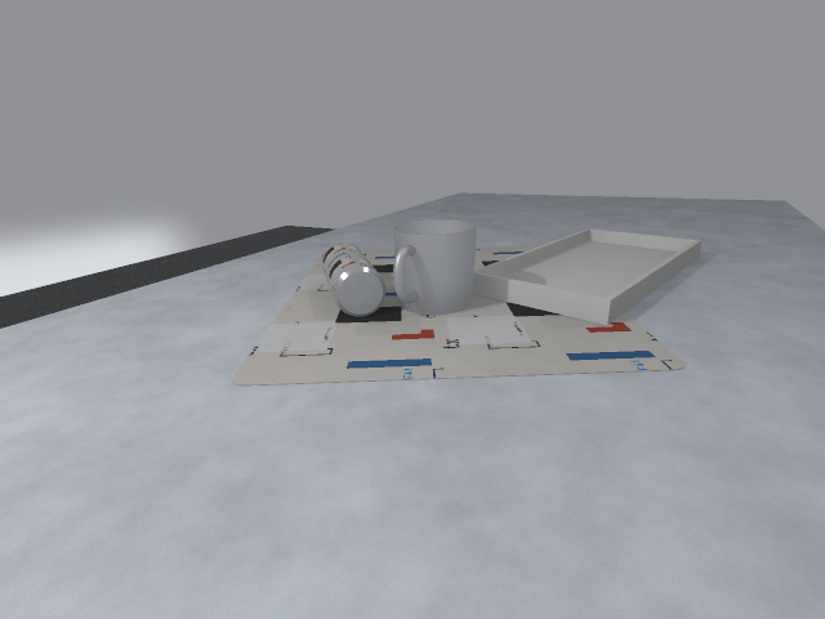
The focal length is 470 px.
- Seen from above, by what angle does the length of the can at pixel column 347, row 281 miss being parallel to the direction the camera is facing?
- approximately 15°
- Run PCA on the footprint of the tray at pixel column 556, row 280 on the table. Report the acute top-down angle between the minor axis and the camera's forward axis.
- approximately 47°
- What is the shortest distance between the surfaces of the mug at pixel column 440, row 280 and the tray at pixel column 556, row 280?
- approximately 1.0 centimetres
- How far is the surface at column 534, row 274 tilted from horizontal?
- approximately 0°
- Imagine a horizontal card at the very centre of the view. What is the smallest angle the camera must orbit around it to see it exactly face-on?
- approximately 70°
